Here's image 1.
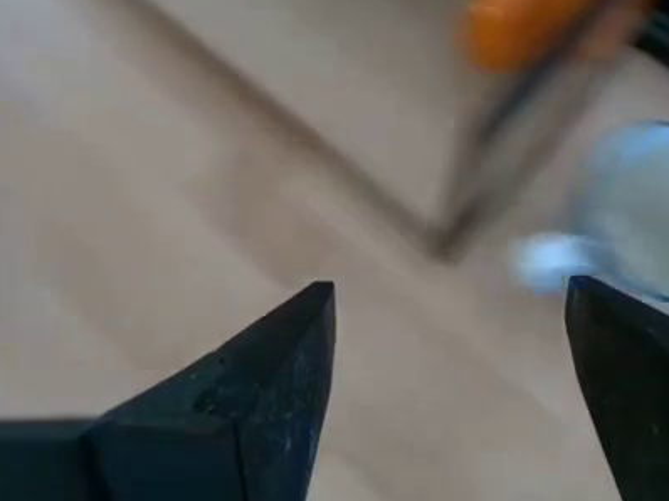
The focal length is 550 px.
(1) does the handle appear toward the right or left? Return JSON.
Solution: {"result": "right"}
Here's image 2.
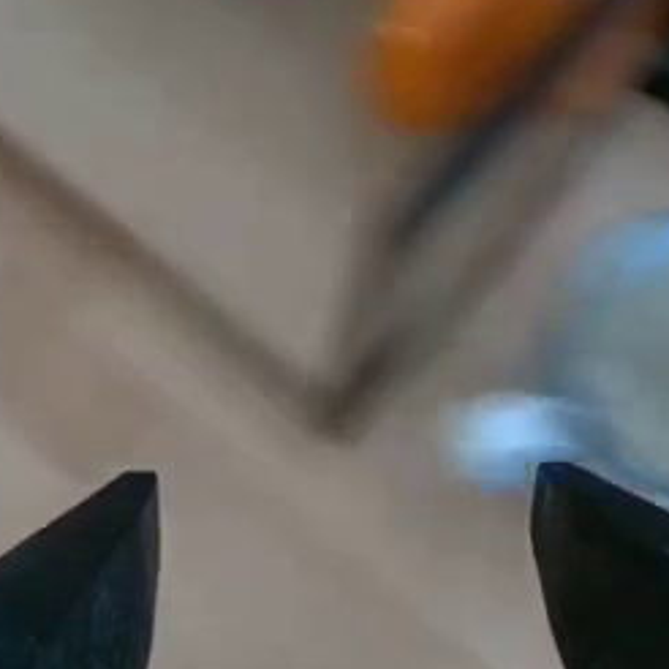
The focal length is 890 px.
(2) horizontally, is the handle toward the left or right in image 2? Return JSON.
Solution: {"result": "right"}
